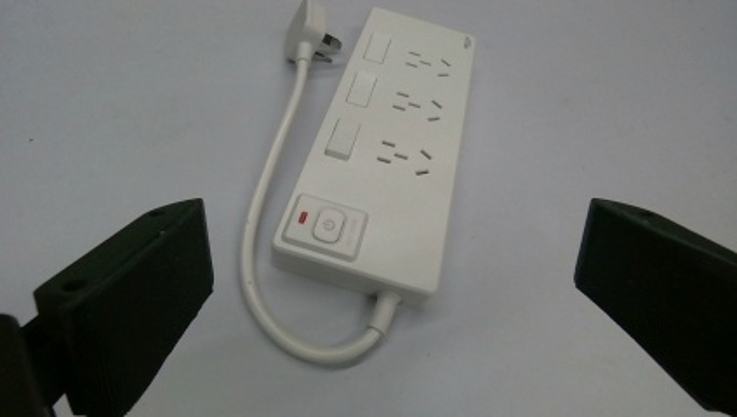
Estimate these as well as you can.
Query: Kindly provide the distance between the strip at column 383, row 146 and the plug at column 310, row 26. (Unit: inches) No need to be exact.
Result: 4 in
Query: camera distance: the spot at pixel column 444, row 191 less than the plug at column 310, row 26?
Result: yes
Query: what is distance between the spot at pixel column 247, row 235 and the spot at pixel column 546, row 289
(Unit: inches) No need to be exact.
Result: 7 in
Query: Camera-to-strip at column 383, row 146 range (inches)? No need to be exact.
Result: 9 in
